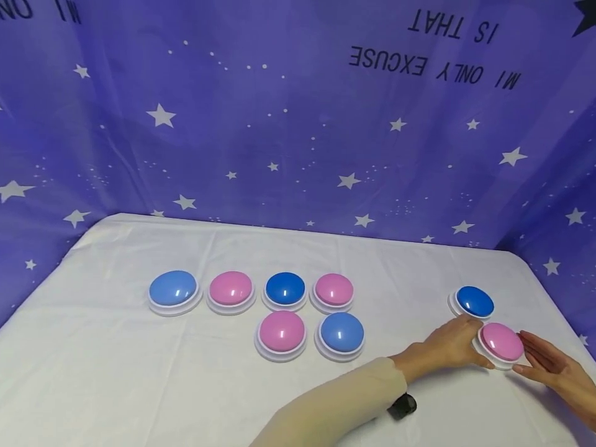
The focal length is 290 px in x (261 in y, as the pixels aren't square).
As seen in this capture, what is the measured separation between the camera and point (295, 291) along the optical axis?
0.53 meters

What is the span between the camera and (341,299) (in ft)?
1.75

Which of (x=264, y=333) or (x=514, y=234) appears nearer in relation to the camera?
(x=264, y=333)

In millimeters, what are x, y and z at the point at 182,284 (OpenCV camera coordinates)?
(-199, 117, 524)

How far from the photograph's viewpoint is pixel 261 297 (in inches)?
20.74

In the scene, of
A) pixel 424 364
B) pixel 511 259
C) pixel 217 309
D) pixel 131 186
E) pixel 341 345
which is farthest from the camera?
pixel 511 259

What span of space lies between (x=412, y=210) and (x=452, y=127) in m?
0.21

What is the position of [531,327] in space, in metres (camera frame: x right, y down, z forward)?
(0.460, 0.229, 0.536)

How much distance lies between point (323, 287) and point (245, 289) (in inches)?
5.57

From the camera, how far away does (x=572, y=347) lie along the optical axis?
0.52 m

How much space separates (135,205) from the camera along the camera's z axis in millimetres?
658

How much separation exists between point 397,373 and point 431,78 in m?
0.47

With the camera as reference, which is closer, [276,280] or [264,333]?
[264,333]

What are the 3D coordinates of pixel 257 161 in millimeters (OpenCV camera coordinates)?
(-75, -128, 555)

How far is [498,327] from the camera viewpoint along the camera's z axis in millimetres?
503

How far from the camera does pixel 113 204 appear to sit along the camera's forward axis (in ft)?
2.14

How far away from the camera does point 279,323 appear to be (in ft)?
1.57

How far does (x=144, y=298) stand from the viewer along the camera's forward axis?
1.726 feet

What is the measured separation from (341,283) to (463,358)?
234 millimetres

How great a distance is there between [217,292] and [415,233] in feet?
1.54

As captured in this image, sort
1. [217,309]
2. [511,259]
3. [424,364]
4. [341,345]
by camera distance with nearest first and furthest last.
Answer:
1. [424,364]
2. [341,345]
3. [217,309]
4. [511,259]

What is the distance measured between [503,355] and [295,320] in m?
0.36

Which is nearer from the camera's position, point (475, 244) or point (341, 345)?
point (341, 345)
